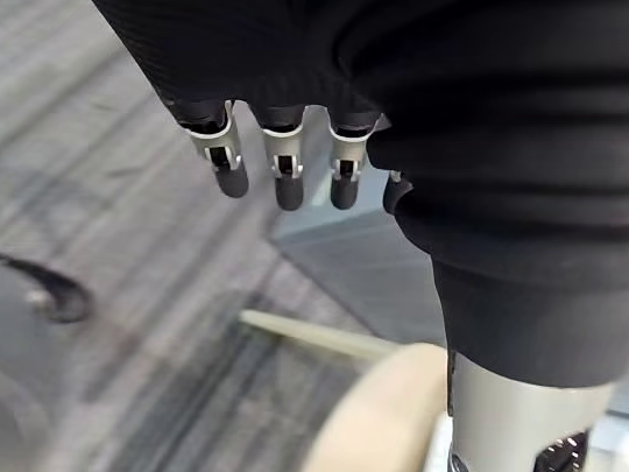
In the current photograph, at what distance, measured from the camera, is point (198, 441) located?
1.900ft

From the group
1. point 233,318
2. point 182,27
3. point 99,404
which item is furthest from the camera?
point 233,318

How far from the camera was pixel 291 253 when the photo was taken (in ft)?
2.382

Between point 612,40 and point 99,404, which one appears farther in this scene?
point 99,404

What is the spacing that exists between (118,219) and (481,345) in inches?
24.46

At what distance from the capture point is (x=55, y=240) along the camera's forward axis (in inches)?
21.15

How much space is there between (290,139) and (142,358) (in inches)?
20.83

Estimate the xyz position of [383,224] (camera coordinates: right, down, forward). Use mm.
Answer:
(102, -16, 512)

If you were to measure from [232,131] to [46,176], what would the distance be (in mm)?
554

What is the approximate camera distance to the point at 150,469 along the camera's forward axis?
1.774 ft

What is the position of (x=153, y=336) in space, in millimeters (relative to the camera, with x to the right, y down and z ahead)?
(-264, 166, 575)

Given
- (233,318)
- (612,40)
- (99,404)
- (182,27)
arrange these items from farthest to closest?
(233,318) → (99,404) → (182,27) → (612,40)

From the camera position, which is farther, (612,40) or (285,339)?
(285,339)

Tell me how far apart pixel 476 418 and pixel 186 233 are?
599 mm

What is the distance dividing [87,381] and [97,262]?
0.586ft

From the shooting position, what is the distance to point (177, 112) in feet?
0.377

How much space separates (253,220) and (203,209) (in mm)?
96

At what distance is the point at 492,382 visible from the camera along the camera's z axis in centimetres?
8.6

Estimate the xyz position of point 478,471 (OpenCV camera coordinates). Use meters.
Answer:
(0.057, 0.082, 0.117)

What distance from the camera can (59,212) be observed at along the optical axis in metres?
0.548

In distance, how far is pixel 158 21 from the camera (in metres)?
0.068

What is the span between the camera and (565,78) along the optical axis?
0.044 meters

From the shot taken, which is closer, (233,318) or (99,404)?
(99,404)
